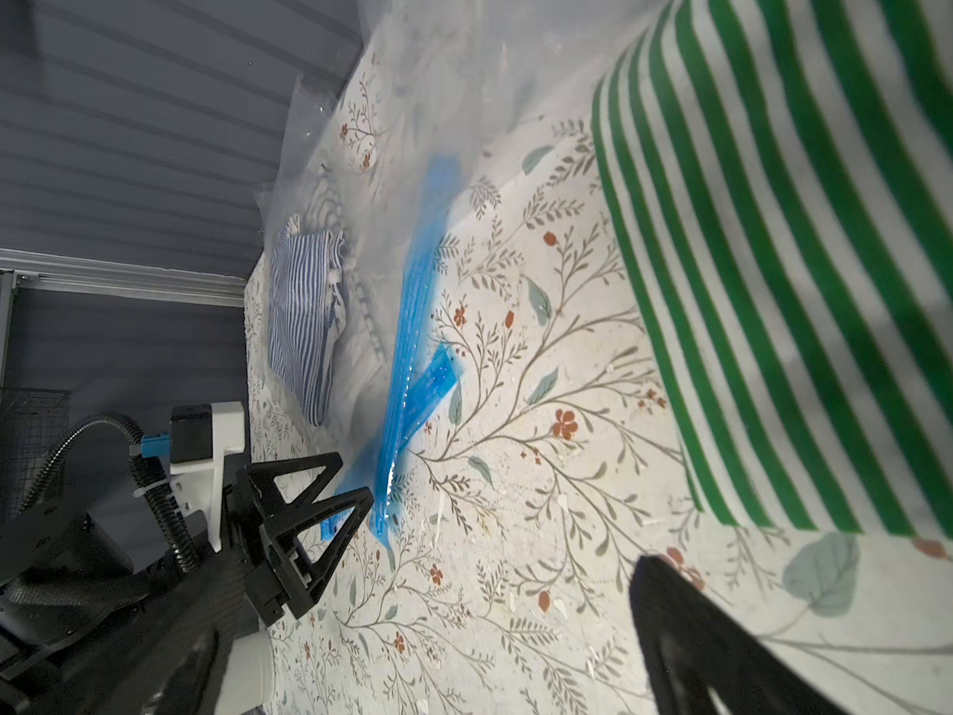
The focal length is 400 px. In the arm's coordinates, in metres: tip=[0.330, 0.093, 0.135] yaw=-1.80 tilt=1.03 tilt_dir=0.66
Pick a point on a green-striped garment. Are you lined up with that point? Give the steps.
Green-striped garment: pixel (813, 279)
Spot straight below the gripper: (675, 499)
Error right in the picture ≈ 0.057 m
Error up in the picture ≈ 0.070 m
Picture right, in the arm's axes = (cos(yaw), sin(yaw)) = (cos(-1.80), sin(-1.80)) = (-0.227, -0.974)
Picture up, in the arm's axes = (-sin(yaw), cos(yaw)) = (0.974, -0.227)
Move = error right · picture right + error up · picture up = 0.057 · (-0.227, -0.974) + 0.070 · (0.974, -0.227) = (0.055, -0.071) m
Goal = tip + move = (0.330, 0.093) + (0.055, -0.071) = (0.385, 0.022) m
Length of the move = √(0.055² + (-0.071)²) = 0.090 m
Lined up (within 0.02 m)? 0.090 ≥ 0.02, so no
